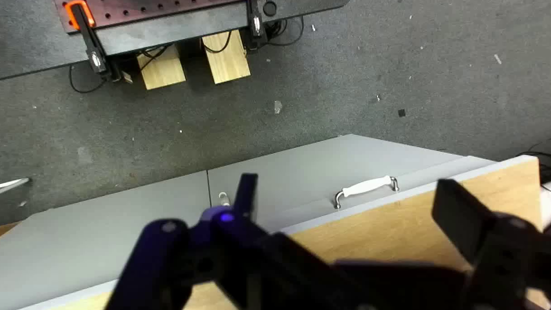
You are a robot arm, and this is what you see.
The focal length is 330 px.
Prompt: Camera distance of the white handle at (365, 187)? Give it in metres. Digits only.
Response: 0.64

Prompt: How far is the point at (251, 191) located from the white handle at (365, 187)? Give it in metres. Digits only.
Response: 0.53

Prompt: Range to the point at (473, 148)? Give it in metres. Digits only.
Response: 1.68

